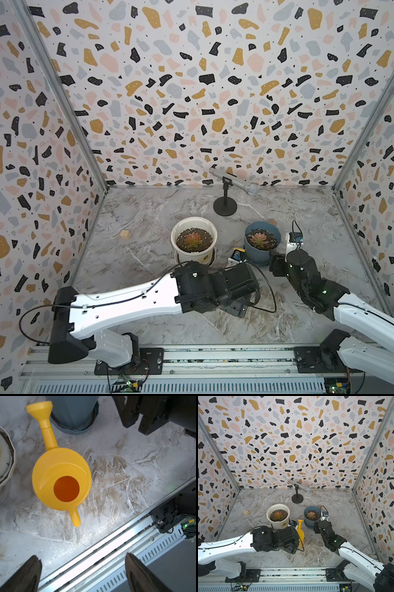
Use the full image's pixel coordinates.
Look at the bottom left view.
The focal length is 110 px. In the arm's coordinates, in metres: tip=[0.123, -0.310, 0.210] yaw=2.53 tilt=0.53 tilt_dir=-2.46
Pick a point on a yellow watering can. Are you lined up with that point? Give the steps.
Yellow watering can: pixel (60, 477)
Spot straight below the gripper: (71, 521)
Offset right in the picture ~ -0.023 m
Offset up in the picture ~ 0.083 m
Picture right, in the arm's axes = (cos(yaw), sin(yaw)) = (cos(2.53), sin(2.53)) = (-0.819, 0.574)
Picture up, in the arm's axes = (-sin(yaw), cos(yaw)) = (-0.574, -0.819)
Move = offset right * picture right + offset up * picture up = -0.023 * (-0.819, 0.574) + 0.083 * (-0.574, -0.819) = (-0.029, -0.081) m
Goal = tip + move = (0.123, -0.310) + (-0.029, -0.081) = (0.094, -0.391) m
Distance to move = sqrt((-0.029)**2 + (-0.081)**2) = 0.086 m
Lined up (within 0.02 m)? 0.086 >= 0.02, so no
